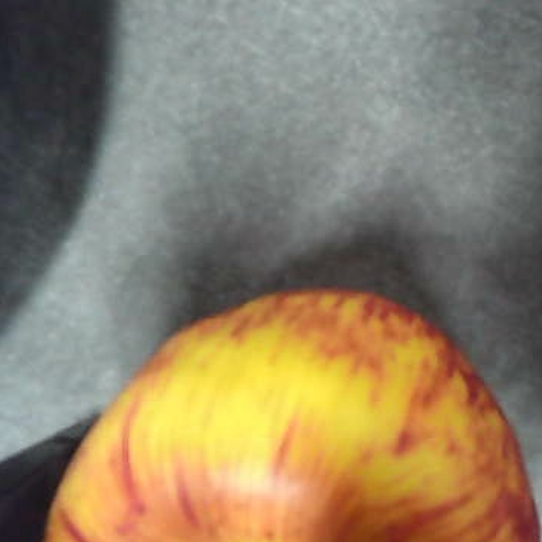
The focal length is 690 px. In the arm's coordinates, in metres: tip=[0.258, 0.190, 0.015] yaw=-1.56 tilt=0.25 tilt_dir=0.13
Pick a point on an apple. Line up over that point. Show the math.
Apple: at (309, 463)
Where the gripper would land: (349, 434)
Error right in the picture ≈ -0.004 m
Error up in the picture ≈ 0.015 m, ignoring height (the point only appears below the landing spot because of the viewpoint)
Picture right, in the arm's axes = (cos(yaw), sin(yaw)) = (cos(-1.56), sin(-1.56)) = (0.011, -1.000)
Picture up, in the arm's axes = (-sin(yaw), cos(yaw)) = (1.000, 0.011)
Move = error right × picture right + error up × picture up = -0.004 × (0.011, -1.000) + 0.015 × (1.000, 0.011) = (0.015, 0.004) m
Target = tip + move = (0.258, 0.190) + (0.015, 0.004) = (0.273, 0.194) m
Length of the move = √(0.015² + 0.004²) = 0.016 m
Lined up before moving (within 0.02 m)? 0.016 < 0.02, so yes
